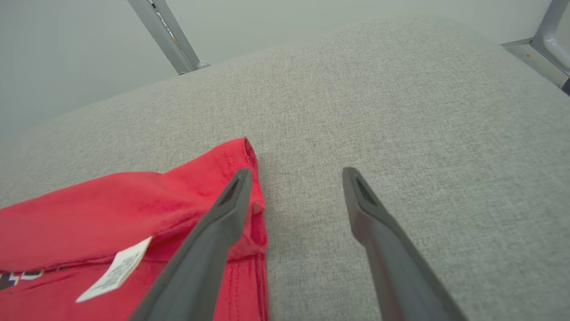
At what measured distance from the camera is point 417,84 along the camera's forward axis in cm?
20.2

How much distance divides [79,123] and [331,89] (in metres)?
0.353

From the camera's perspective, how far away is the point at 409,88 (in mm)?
201

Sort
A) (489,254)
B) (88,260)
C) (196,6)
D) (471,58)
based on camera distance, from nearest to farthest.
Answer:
(489,254) → (88,260) → (471,58) → (196,6)

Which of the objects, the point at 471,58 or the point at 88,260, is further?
the point at 471,58

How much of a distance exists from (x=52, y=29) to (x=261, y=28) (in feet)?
1.669

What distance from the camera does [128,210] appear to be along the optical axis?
166 millimetres

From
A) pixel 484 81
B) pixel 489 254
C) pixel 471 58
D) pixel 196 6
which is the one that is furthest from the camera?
pixel 196 6

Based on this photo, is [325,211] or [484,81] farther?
[484,81]

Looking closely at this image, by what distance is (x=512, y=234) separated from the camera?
119 mm

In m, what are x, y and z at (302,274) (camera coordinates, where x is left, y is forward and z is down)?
(-0.010, 0.131, 0.063)

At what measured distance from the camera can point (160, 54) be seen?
0.605 metres

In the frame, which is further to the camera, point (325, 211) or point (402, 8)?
point (402, 8)

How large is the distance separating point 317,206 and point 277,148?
0.201 feet

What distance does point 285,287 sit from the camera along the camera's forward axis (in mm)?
129

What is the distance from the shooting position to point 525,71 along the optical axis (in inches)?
7.60

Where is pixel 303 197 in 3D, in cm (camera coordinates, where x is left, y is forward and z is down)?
(-1.3, 15.8, 2.5)

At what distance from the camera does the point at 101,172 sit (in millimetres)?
226

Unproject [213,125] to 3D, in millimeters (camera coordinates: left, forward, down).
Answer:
(69, 229, -35)

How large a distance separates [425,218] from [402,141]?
0.058 meters

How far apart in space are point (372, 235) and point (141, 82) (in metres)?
0.768

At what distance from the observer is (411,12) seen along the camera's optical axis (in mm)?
564

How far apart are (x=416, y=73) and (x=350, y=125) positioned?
0.296 feet
